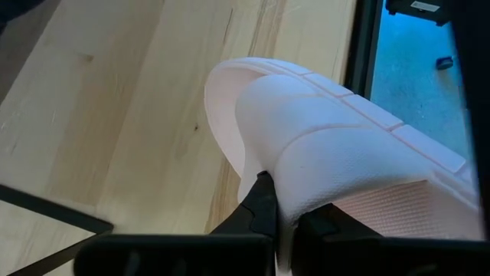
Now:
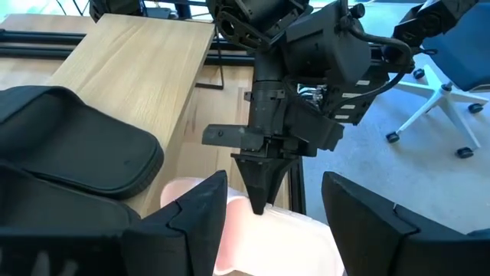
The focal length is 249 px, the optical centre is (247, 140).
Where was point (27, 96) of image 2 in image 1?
out of view
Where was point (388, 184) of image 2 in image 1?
[418, 117]
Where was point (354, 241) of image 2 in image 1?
on the gripper
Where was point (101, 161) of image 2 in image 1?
out of view
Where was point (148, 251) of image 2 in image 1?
on the gripper
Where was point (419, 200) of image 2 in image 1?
[445, 141]
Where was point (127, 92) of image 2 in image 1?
out of view
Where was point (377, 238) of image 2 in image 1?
on the gripper
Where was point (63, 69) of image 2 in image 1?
out of view
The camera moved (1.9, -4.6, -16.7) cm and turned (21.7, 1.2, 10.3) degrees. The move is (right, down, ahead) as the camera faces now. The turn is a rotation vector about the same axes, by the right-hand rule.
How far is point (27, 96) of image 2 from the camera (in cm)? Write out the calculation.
Match in image 1: out of view, so can't triangulate
Depth by eye ~ 25.0 cm
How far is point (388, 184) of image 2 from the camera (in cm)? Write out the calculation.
Match in image 1: (418, 117)
Lens distortion: small
Without the rotation = (418, 117) rotated by (-21.7, -1.2, -10.3) degrees = (414, 182)
Shift in x = 414 - 388 = 26 px
Pixels from centre = 414 - 247 = 167 px
Depth = (focal length * move right - pixels from centre * move ahead) / shift = (249 * 1.9 - 167 * (-16.7)) / 26 = (473.1 - (-2788.9)) / 26 = 3262 / 26 = 125.5 cm
